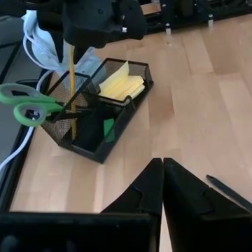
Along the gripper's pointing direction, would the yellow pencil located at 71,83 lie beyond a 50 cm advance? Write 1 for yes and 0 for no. 0
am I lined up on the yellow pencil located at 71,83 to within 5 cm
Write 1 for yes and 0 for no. 0
